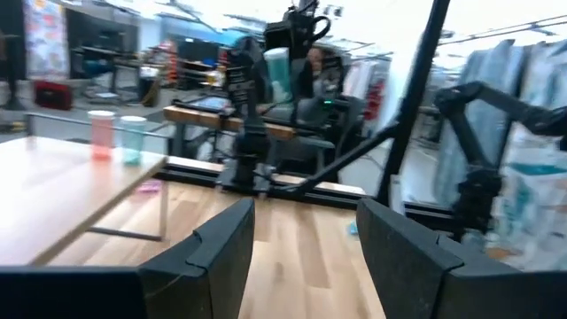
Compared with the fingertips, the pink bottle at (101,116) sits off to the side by 25.0 cm left.
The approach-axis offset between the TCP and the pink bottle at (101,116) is 27.0 cm.
